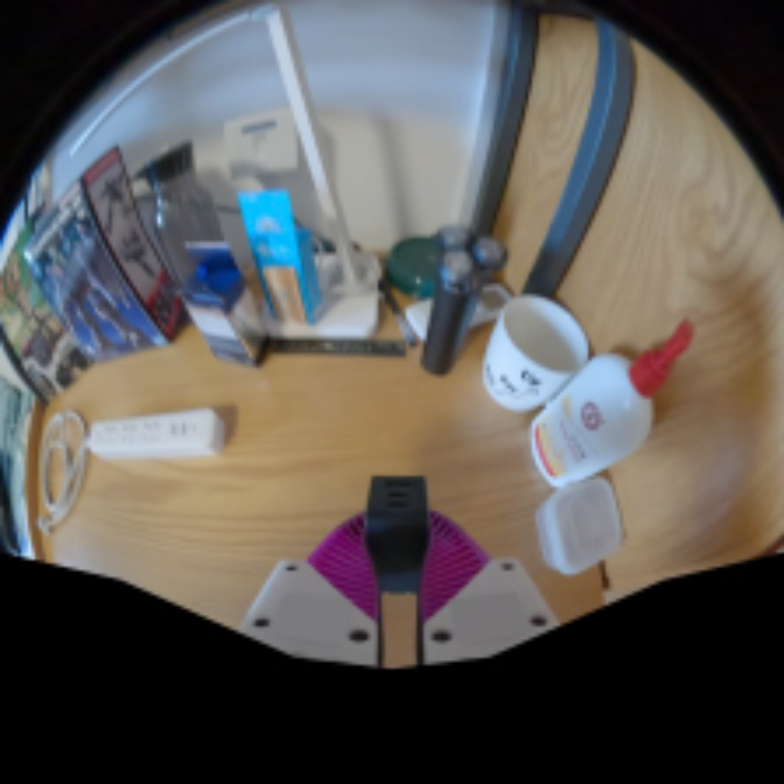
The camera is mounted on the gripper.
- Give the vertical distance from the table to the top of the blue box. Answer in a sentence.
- The top of the blue box is 0.181 meters above the table.
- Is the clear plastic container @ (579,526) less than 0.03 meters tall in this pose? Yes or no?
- no
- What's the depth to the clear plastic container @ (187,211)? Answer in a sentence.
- The camera is separated from the clear plastic container @ (187,211) by 0.207 meters.
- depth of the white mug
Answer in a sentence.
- Seen from the camera, the white mug lies at a depth of 0.282 meters.
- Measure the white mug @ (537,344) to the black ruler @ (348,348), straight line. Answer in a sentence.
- Measured point to point, the white mug @ (537,344) and the black ruler @ (348,348) are 0.206 meters apart.
